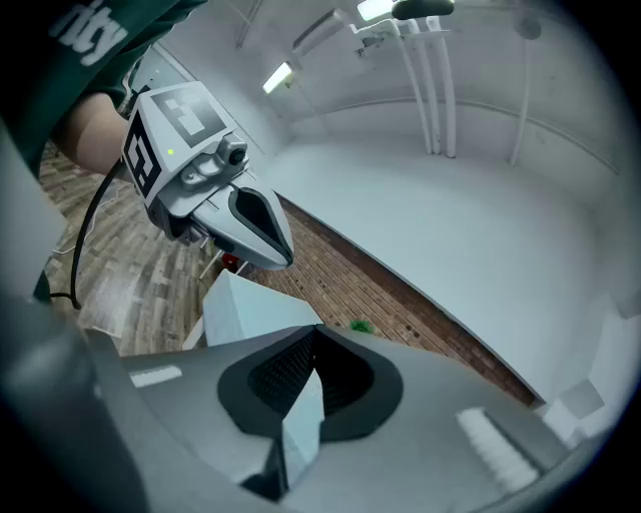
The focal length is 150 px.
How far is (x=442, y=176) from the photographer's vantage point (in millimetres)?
1074

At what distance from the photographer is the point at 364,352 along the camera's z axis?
0.070 m

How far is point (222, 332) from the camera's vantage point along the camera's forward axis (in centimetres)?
55.0

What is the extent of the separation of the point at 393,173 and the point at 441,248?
939 millimetres

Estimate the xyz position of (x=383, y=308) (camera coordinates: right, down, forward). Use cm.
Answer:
(47.5, 39.9, 101.9)

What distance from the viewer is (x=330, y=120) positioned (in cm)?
237.1

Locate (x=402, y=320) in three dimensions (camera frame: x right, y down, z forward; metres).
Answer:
(0.579, 0.459, 0.916)

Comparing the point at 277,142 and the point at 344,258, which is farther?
the point at 277,142

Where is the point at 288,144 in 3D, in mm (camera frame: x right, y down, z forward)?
(-793, -2999, 3644)

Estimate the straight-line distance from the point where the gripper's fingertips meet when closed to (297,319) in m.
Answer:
0.901

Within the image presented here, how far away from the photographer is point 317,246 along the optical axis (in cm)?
159.0

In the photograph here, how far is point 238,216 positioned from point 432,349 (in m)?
1.187

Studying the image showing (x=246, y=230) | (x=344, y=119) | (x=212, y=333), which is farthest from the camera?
(x=344, y=119)

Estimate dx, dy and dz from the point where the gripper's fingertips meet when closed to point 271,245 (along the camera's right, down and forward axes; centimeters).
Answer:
(-3.7, -6.0, 3.7)

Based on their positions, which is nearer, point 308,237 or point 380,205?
point 380,205

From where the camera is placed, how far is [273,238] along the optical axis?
6.21 inches

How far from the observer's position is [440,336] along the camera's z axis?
2.434ft

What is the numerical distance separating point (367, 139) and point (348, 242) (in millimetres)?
1731

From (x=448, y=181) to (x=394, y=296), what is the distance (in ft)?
3.658

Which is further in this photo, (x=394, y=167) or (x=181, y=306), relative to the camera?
(x=394, y=167)

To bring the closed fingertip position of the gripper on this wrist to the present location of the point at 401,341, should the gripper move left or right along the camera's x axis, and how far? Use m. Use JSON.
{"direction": "right", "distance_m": 0.562}

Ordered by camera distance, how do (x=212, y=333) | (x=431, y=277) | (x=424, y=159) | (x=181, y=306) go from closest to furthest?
(x=212, y=333), (x=431, y=277), (x=181, y=306), (x=424, y=159)

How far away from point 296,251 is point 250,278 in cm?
74.3

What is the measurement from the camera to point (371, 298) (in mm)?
1095

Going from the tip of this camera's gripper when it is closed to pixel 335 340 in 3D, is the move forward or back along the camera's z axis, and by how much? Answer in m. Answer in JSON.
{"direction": "back", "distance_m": 0.021}

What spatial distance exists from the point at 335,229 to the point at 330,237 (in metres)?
0.163

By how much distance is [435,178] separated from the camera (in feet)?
3.620
